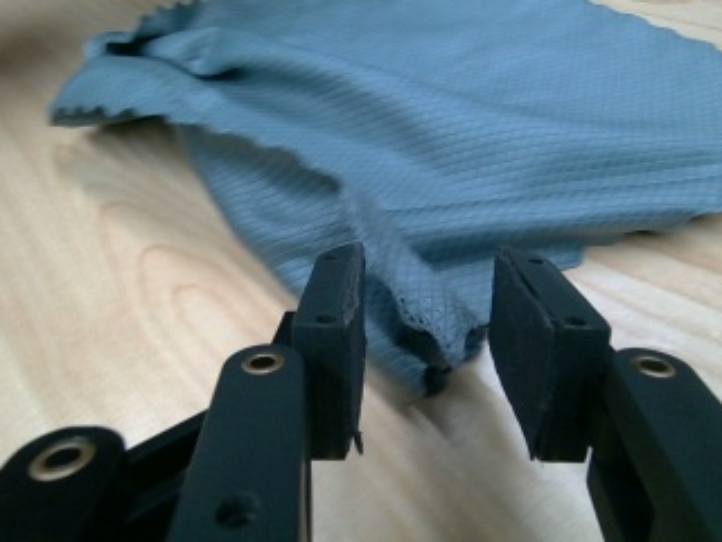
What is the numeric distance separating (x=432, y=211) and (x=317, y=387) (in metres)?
0.077

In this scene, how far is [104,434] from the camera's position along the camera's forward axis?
62 millimetres

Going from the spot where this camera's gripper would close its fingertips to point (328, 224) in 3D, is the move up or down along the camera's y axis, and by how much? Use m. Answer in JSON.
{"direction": "up", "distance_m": 0.020}

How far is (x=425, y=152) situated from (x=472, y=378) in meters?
0.080

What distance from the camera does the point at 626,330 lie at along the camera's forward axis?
0.120 meters

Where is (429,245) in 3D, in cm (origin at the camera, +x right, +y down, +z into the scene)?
(1.9, -0.7, 13.0)

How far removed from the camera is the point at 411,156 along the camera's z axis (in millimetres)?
160

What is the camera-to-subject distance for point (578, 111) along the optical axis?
0.163 m

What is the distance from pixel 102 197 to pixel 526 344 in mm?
159

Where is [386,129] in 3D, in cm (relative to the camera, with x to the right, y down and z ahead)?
(0.9, -4.7, 16.5)

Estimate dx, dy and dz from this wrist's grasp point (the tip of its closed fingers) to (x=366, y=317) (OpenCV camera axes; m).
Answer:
(-0.014, 0.004, 0.003)

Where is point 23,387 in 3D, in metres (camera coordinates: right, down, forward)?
(-0.092, 0.032, 0.139)

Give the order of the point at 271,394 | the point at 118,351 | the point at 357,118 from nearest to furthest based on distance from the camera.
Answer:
the point at 271,394, the point at 118,351, the point at 357,118

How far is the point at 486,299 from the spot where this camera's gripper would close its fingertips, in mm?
18

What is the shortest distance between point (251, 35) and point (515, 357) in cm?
18.7

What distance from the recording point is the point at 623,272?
0.425 feet

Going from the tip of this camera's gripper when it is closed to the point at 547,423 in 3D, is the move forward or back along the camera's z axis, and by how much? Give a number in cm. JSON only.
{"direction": "back", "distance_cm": 4.0}

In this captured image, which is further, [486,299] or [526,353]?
[486,299]

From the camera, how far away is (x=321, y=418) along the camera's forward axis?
0.246ft

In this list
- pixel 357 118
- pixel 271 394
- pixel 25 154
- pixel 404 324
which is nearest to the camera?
pixel 271 394

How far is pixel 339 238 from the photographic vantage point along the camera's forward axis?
0.139 metres

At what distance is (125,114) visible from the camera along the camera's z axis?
0.185 meters

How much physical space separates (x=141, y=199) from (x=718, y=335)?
179mm

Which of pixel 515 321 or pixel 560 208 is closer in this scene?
pixel 515 321

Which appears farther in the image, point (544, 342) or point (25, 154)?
point (25, 154)

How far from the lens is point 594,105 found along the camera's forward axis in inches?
6.42

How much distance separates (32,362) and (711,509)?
0.526 feet
